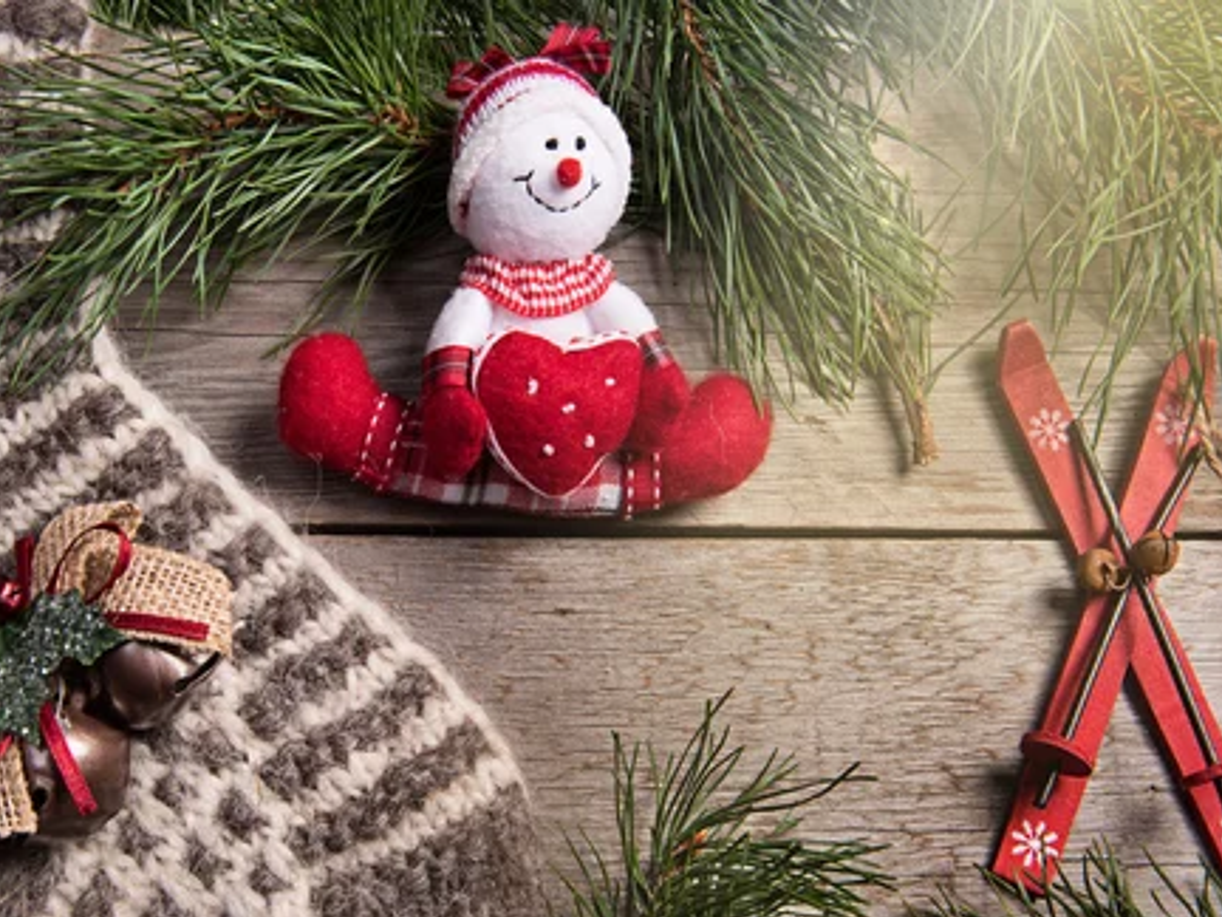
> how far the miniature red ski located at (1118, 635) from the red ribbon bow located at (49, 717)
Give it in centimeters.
24 cm.
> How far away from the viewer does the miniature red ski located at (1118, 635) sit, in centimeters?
43 cm.
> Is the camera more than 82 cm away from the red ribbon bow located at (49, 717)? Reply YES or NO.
NO.
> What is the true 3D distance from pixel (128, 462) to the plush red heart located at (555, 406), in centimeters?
9 cm.
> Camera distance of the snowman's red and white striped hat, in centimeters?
39 cm.
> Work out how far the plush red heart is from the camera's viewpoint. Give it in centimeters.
39 cm.
